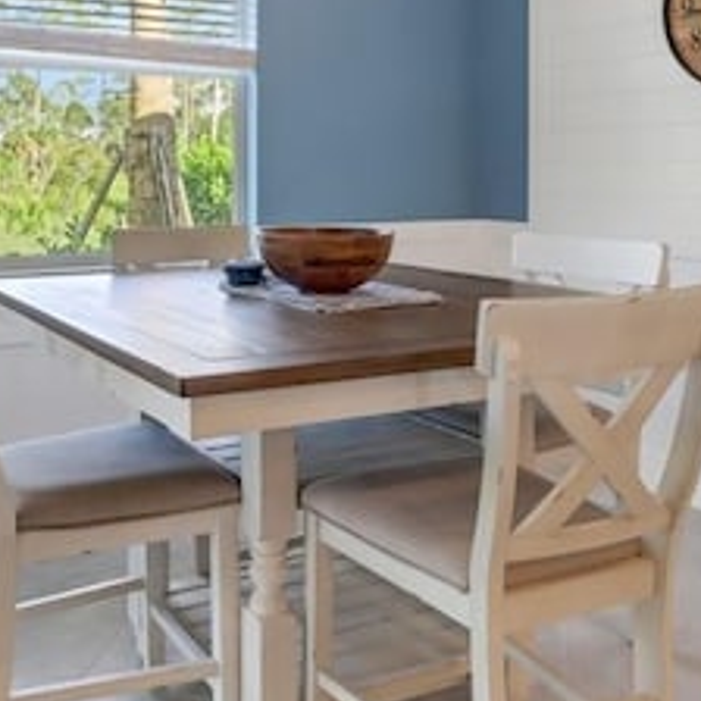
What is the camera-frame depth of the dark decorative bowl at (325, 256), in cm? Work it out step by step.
Opposite edges: (259, 251), (392, 251)
Real size across the view ≈ 28.4 cm
Size in pixels = 392 - 259 = 133 px
Focal length ≈ 980 px
Depth = focal length · real size / size in pixels = 980 · 28.4 / 133 = 209.3 cm
